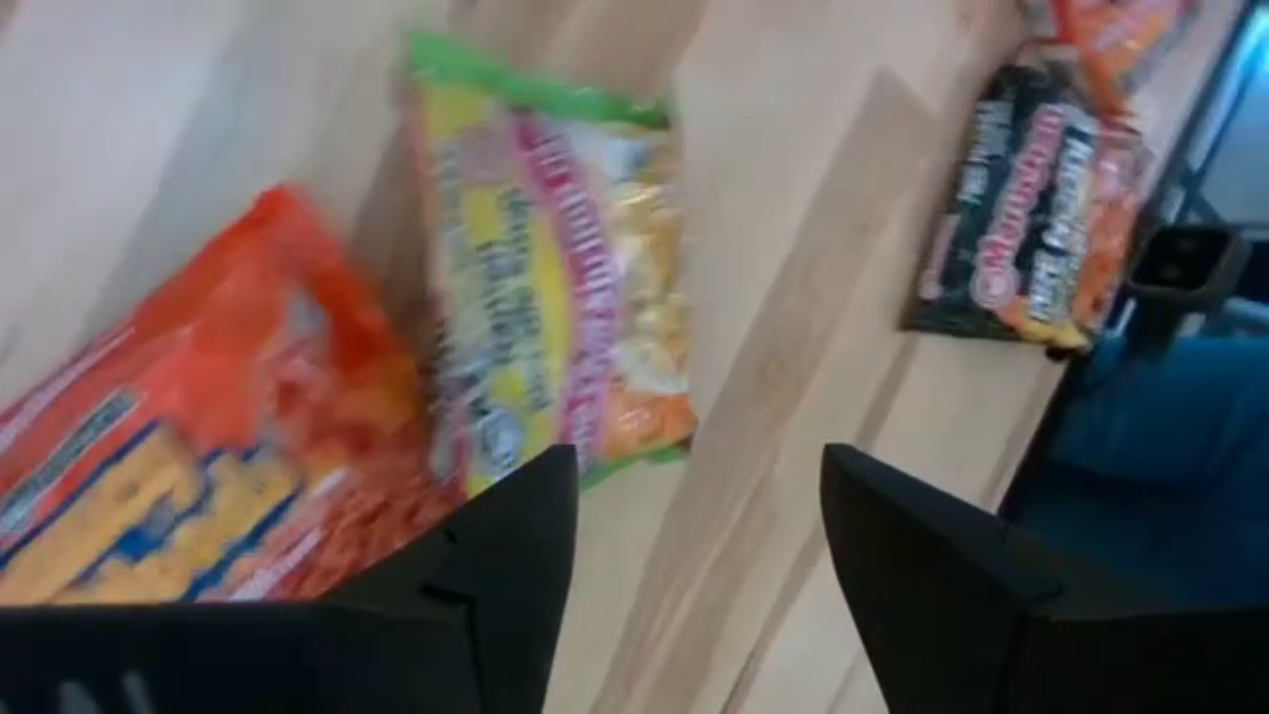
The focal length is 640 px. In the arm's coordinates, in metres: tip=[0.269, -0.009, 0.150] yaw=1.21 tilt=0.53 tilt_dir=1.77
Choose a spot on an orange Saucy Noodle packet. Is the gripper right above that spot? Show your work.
Orange Saucy Noodle packet: pixel (213, 478)
Going straight down, the gripper lands at: (537, 406)
Offset right in the image ~ -0.086 m
Offset up in the image ~ -0.015 m
Image right, in the arm's axes = (cos(yaw), sin(yaw)) = (cos(1.21), sin(1.21)) = (0.353, 0.936)
Image up, in the arm's axes = (-sin(yaw), cos(yaw)) = (-0.936, 0.353)
Move = offset right * image right + offset up * image up = -0.086 * (0.353, 0.936) + (-0.015) * (-0.936, 0.353) = (-0.016, -0.086) m
New position = tip + move = (0.269, -0.009) + (-0.016, -0.086) = (0.253, -0.095) m
Length of the move = sqrt((-0.016)**2 + (-0.086)**2) = 0.087 m
Lined up (within 0.02 m)? 0.087 >= 0.02, so no
